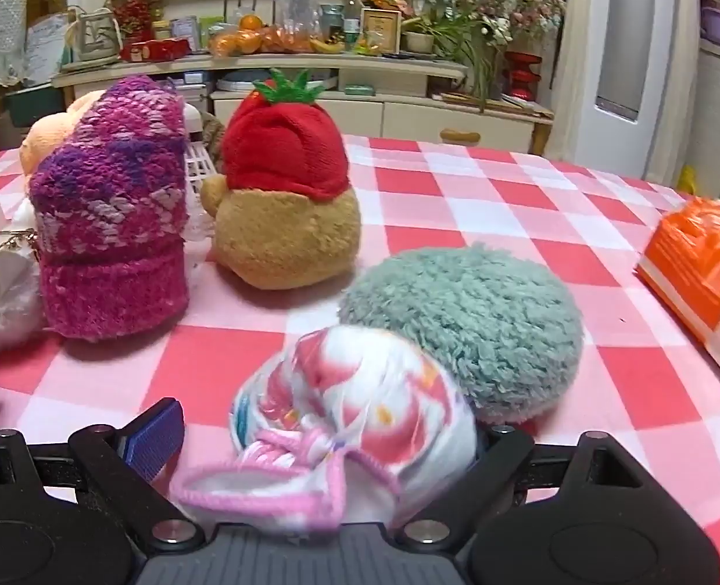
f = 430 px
(1) distance camera the purple knitted roll at pixel (x=113, y=211)
Solution: Around 13.9 cm
(2) In terms of distance from the camera, does the teal fluffy ball at pixel (x=473, y=315) exceed the table at pixel (x=473, y=205)?
Solution: No
(3) Find the distance between the strawberry-capped plush at pixel (x=289, y=194) and the camera.
Solution: Around 17.9 cm
(4) Can you tell me whether the spot at (x=514, y=312) or the spot at (x=551, y=90) is closer to the camera?
Solution: The spot at (x=514, y=312)
(5) Which object, the spot at (x=35, y=544) or the spot at (x=434, y=333), has more distance to the camera?
Solution: The spot at (x=434, y=333)
(6) Give me the range from the camera to the spot at (x=52, y=234).
Solution: Around 13.2 cm
(7) The spot at (x=516, y=67) — depth?
Solution: Around 127.1 cm
(8) How far does the spot at (x=529, y=522) lie from the point of view of this shot?
Solution: Around 5.5 cm
